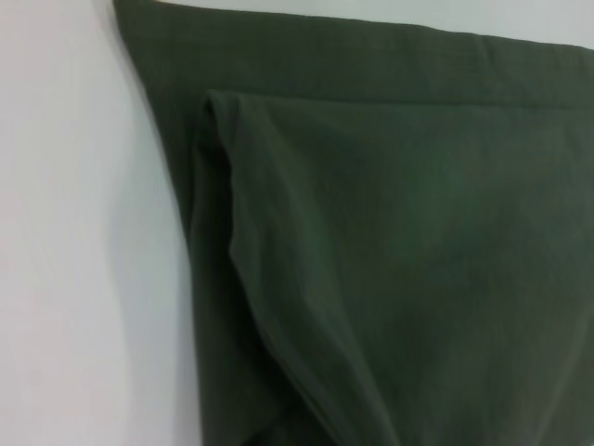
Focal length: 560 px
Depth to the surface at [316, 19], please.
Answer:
12.3 inches
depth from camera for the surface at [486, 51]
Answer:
15.1 inches
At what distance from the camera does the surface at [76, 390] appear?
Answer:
7.6 inches
